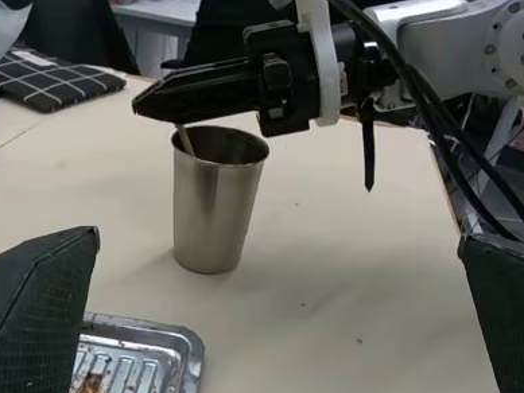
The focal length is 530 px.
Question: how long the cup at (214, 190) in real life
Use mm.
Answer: about 96 millimeters

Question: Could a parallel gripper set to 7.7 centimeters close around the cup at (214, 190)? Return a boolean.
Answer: true

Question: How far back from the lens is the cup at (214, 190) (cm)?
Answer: about 31.7 centimeters

